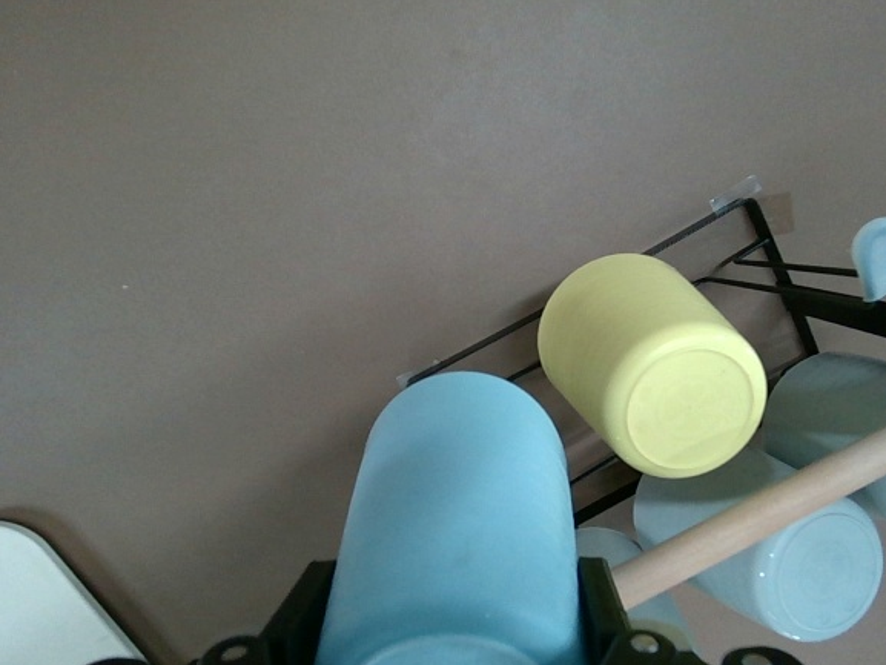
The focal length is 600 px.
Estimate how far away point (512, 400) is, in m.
0.18
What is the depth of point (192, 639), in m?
0.38
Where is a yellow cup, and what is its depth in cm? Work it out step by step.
Location: (661, 375)
Endpoints: (591, 424), (711, 308)
Apparent size = sqrt((711 - 591)^2 + (424 - 308)^2) = 167 px
Physical size: about 5.9 cm
Depth = focal length * physical size / apparent size = 600 * 5.9 / 167 = 21.2 cm
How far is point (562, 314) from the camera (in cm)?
25.4
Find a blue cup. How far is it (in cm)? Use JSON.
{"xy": [452, 621], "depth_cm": 10.9}
